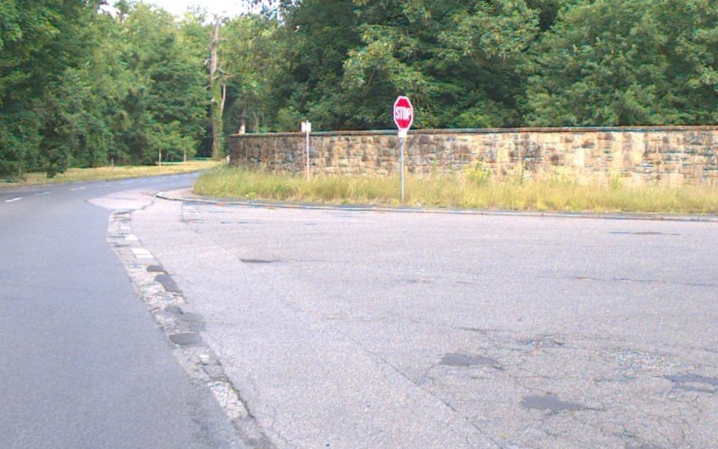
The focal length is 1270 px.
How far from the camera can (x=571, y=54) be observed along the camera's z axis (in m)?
50.3

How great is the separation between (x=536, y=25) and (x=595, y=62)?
7.55 metres

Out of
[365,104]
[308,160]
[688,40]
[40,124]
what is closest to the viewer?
[308,160]

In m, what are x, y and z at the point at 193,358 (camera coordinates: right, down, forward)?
(-1.15, 0.89, 8.86)

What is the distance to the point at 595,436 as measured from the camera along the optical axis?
7.12 m

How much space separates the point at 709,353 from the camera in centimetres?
1000

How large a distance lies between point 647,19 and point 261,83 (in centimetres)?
2524

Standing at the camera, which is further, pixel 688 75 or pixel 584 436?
pixel 688 75

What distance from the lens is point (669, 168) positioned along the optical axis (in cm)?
4069

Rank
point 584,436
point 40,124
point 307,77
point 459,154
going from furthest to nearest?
1. point 307,77
2. point 40,124
3. point 459,154
4. point 584,436

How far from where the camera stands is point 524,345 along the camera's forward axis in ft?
32.7

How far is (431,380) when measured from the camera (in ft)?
27.9

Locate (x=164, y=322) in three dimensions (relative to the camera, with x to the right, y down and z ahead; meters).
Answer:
(-1.65, 0.79, 10.78)

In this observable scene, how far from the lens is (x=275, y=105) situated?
228 ft

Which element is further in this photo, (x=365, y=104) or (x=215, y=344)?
(x=365, y=104)

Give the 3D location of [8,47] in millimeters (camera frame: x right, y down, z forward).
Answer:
(-10385, -4978, 37127)

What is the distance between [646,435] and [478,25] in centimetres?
4989

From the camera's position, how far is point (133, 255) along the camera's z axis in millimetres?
16693

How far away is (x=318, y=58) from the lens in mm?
62081

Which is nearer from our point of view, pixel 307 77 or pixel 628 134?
pixel 628 134

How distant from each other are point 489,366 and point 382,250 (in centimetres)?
854

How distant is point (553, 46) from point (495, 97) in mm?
9385

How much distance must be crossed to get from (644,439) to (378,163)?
37.5 meters
